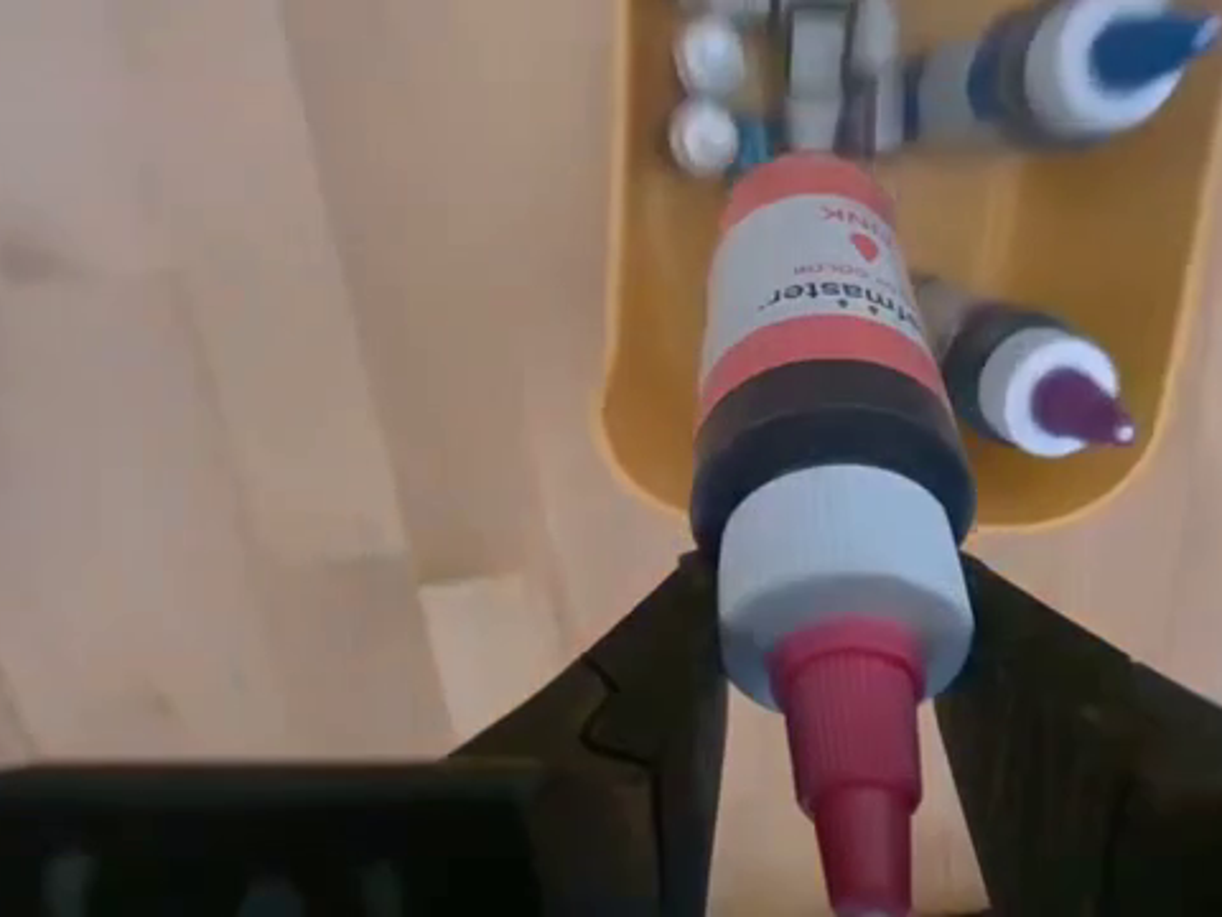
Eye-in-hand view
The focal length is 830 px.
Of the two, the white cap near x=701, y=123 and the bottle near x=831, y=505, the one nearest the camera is the bottle.
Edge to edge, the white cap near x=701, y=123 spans 17 millimeters.
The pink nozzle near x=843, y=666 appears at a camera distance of 75 millimeters.
